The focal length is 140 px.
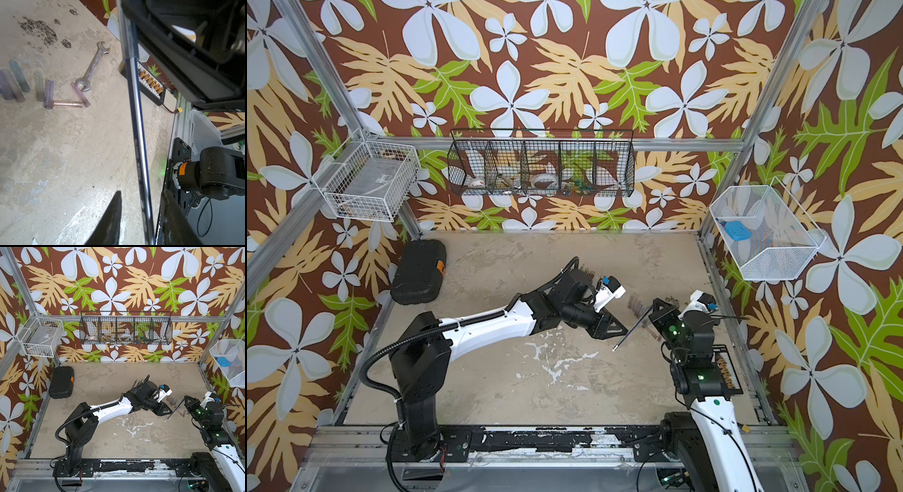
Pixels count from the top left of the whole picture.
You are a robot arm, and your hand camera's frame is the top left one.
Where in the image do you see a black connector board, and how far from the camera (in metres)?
(151,83), 0.381 metres

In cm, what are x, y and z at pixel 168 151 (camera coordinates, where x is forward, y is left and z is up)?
(36.1, -12.8, -7.3)

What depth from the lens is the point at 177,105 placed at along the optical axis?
0.451m

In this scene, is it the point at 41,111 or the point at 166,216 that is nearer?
the point at 166,216

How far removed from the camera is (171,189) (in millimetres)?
310

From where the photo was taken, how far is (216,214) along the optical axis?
0.379 metres

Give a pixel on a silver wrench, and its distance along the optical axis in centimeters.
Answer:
(94, 66), 31.4 centimeters

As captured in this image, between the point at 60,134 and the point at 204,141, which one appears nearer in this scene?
the point at 60,134

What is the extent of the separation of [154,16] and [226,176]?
0.264m

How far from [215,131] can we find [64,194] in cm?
58.8

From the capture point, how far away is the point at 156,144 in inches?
13.60

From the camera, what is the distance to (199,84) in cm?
8.1

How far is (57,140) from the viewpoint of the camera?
0.236 metres

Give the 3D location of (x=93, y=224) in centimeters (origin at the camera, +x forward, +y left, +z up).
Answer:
(22.3, 4.3, -14.8)

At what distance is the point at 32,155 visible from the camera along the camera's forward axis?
21.5 centimetres

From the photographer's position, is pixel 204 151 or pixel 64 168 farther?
pixel 204 151

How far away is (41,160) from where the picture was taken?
218mm

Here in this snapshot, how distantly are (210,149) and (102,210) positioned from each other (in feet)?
0.745

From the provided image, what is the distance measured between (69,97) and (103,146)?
0.104m
